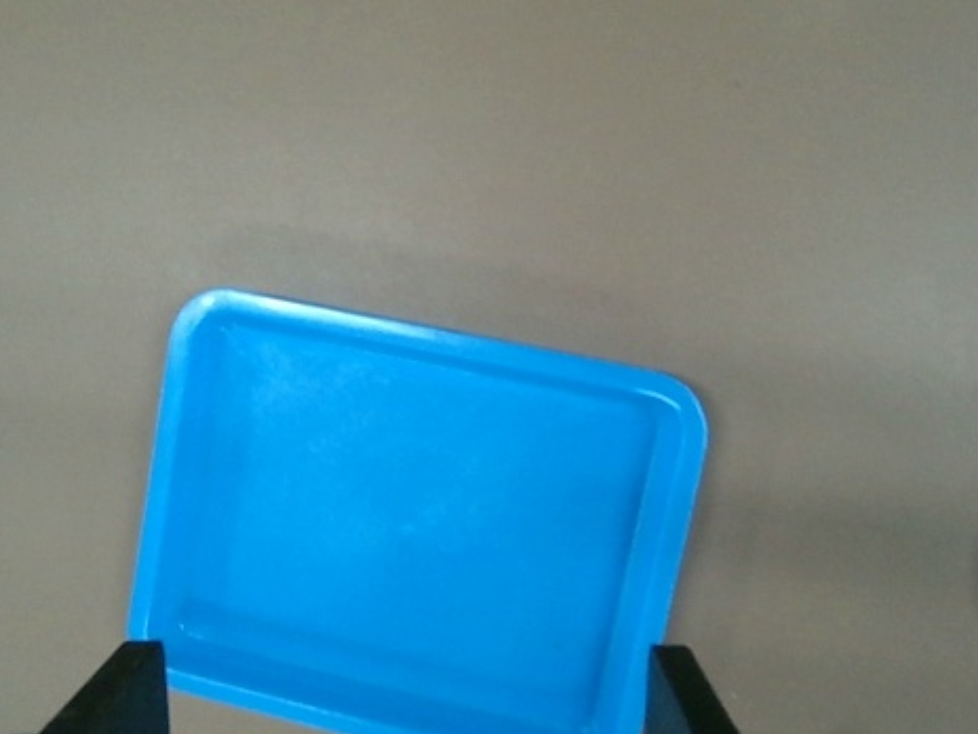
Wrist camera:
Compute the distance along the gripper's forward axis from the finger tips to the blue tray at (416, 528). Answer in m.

0.36 m

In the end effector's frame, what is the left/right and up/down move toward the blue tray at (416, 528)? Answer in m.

left by 0.02 m and down by 0.07 m

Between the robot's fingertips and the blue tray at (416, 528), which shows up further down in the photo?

the robot's fingertips

